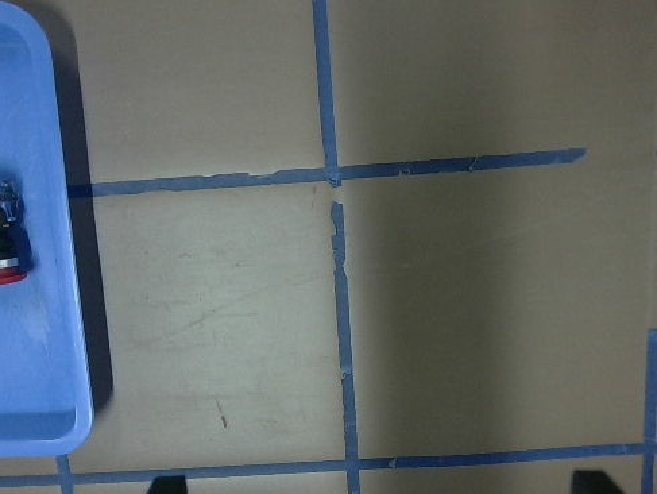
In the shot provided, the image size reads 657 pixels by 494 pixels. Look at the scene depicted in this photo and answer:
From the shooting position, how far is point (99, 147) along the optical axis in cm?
46.4

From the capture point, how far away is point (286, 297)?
0.48 metres

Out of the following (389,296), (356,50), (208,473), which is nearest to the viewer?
(356,50)

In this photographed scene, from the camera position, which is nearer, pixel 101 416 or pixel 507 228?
pixel 507 228

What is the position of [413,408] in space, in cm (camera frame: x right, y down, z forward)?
(6.8, 12.9, 50.0)

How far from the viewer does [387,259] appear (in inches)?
18.75

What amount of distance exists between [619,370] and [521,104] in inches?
8.76

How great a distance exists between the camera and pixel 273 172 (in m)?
0.47

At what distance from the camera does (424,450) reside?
1.662ft

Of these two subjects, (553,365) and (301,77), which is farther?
(553,365)

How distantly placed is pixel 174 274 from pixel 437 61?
0.25 metres

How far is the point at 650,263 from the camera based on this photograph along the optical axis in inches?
18.67

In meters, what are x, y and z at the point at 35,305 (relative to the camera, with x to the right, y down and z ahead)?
(-0.228, 0.046, 0.486)

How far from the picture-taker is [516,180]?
0.46 m

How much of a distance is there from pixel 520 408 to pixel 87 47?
16.81 inches

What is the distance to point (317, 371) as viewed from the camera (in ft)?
1.62

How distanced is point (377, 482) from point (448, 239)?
0.690 feet

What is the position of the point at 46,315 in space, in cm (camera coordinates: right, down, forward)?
(-22.0, 5.3, 48.7)

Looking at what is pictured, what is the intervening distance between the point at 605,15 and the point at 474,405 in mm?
304

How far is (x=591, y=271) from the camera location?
1.562ft

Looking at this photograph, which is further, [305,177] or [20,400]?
[20,400]

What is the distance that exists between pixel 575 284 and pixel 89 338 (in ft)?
1.25

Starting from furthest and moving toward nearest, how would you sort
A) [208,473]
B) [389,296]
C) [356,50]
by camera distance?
[208,473] > [389,296] > [356,50]
